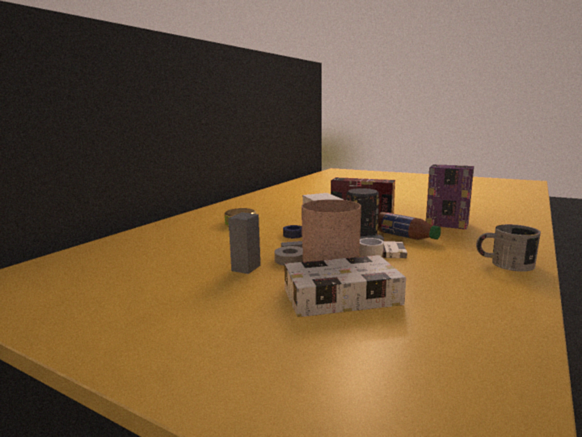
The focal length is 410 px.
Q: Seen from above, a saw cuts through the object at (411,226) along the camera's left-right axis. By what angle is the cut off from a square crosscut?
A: about 45°
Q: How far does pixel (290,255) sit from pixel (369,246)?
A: about 15.4 cm
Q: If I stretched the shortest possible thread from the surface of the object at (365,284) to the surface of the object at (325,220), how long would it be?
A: about 0.6 cm
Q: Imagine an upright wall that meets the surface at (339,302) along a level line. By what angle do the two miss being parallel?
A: about 0°
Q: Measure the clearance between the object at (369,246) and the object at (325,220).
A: about 2.6 cm
